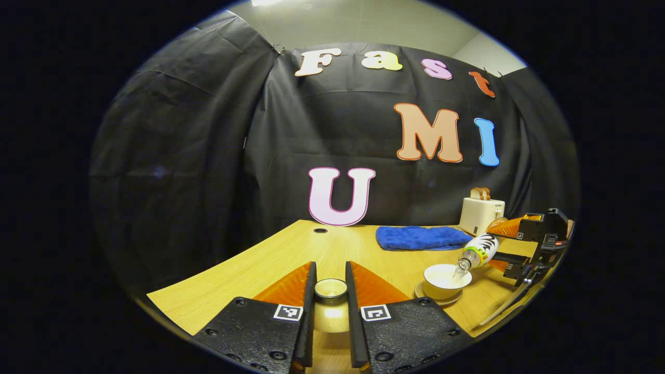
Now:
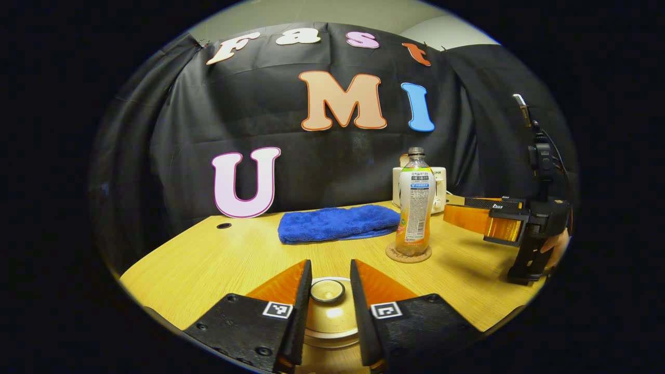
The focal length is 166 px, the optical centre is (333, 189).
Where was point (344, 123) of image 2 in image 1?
[430, 156]
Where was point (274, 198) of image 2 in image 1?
[365, 212]
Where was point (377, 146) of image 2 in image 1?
[453, 178]
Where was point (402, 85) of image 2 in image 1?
[475, 120]
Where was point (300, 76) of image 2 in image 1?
[395, 107]
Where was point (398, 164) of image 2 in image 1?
[468, 195]
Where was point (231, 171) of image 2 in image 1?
[329, 184]
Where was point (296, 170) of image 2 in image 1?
[387, 191]
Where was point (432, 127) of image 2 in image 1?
[497, 162]
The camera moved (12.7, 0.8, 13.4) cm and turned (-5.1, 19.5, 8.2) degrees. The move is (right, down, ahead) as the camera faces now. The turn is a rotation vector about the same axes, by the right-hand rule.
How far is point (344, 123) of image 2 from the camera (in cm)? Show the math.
Match in image 1: (430, 156)
Lens distortion: too large to triangulate
Depth ≈ 59.7 cm
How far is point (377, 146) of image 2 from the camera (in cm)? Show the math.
Match in image 1: (453, 178)
Lens distortion: too large to triangulate
Depth ≈ 63.9 cm
